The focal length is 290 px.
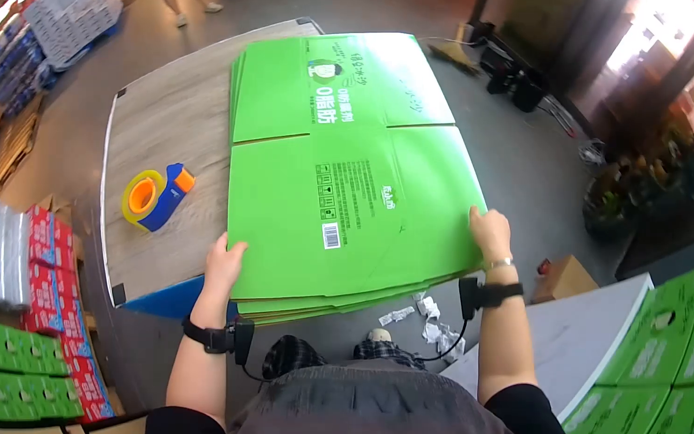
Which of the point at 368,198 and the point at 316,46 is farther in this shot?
the point at 316,46

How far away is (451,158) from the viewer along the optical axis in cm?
53.6

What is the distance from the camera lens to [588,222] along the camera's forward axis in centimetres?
149.9

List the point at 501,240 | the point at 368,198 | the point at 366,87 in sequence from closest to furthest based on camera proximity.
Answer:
the point at 501,240
the point at 368,198
the point at 366,87

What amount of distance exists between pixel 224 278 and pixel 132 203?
0.306m

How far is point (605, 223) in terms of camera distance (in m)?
1.340

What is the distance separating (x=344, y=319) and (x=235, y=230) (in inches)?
33.52

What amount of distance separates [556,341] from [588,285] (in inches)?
32.65

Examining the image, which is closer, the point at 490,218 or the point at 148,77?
the point at 490,218

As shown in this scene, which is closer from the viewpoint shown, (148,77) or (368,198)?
(368,198)

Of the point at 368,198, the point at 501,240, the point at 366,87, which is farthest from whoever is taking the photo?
the point at 366,87

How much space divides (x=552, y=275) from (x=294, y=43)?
5.197 ft

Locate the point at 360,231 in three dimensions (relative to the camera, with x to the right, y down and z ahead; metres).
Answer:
(0.023, 0.024, 0.480)

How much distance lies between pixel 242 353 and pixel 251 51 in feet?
2.344

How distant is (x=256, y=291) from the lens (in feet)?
1.406

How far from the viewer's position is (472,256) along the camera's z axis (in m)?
0.478

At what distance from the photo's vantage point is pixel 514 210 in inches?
62.44

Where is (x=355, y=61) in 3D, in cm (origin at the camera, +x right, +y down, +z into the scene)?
(1.9, -38.7, 64.0)

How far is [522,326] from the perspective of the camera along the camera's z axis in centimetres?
33.1

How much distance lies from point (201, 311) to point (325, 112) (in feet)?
1.457

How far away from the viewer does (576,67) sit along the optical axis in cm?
171.5

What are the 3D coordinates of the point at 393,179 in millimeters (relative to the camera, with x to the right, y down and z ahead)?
(84, -68, 514)

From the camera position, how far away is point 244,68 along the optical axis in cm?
61.7
